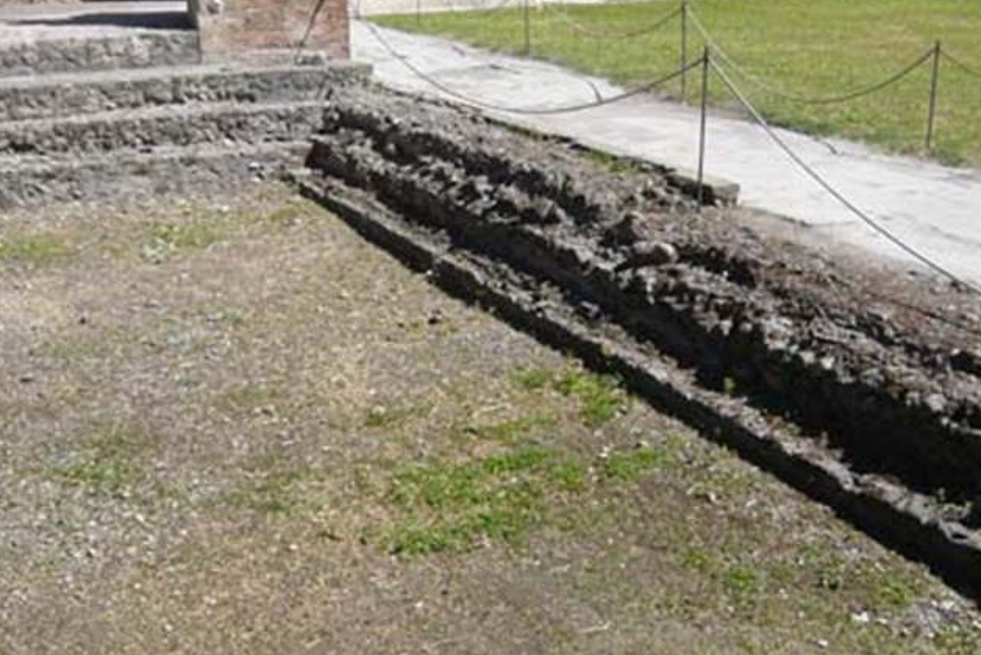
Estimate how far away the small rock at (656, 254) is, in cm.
722.3
